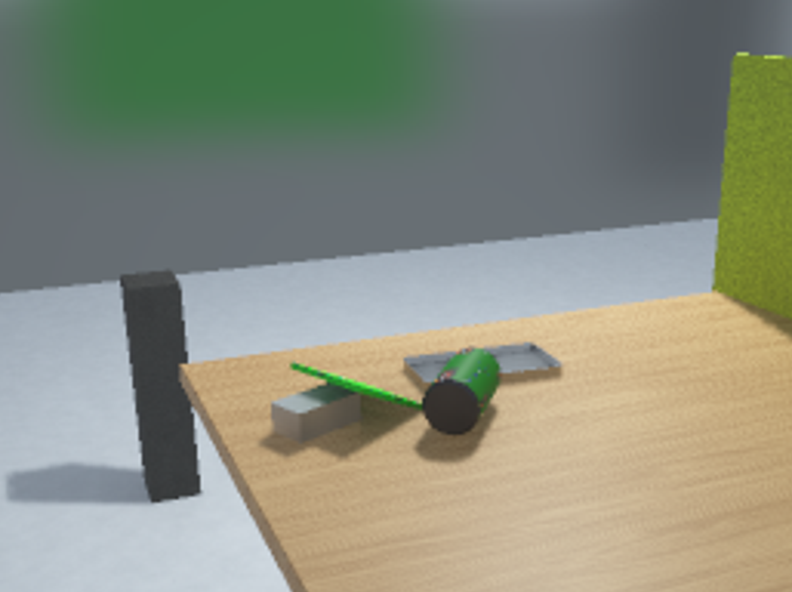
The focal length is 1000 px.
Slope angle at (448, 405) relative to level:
90°
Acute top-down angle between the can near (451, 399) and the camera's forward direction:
18°
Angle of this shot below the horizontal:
15°
